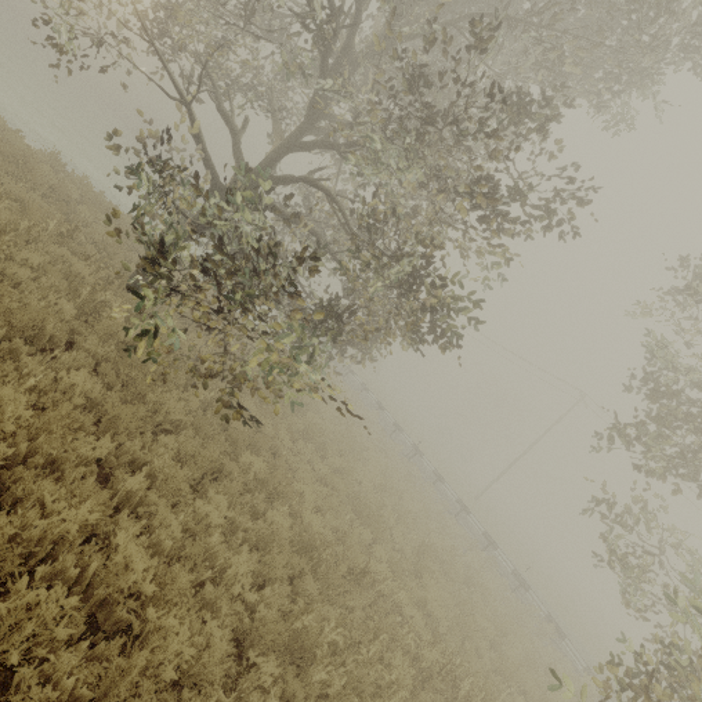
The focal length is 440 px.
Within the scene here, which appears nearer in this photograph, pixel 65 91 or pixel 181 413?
pixel 181 413

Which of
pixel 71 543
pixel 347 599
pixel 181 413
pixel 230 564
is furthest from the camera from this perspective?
pixel 181 413

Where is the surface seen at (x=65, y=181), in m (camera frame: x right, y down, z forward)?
(-8.32, -4.94, 12.24)

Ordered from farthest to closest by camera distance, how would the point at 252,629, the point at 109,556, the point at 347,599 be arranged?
the point at 347,599 → the point at 252,629 → the point at 109,556

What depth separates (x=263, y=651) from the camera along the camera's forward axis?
5.27 m

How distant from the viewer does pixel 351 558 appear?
331 inches

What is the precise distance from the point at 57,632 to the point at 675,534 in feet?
43.1

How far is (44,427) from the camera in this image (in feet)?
15.9

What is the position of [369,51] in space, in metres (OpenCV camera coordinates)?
(0.42, -6.86, 9.63)

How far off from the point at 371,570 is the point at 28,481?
262 inches

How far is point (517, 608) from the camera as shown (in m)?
18.2

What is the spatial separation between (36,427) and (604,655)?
32.6m

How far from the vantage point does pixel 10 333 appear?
5855mm

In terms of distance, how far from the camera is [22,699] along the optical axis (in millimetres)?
3327

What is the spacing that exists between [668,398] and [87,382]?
1126cm

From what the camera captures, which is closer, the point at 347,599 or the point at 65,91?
the point at 347,599

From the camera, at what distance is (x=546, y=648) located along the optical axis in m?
15.7

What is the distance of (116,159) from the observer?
3113cm

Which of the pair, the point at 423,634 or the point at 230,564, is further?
the point at 423,634
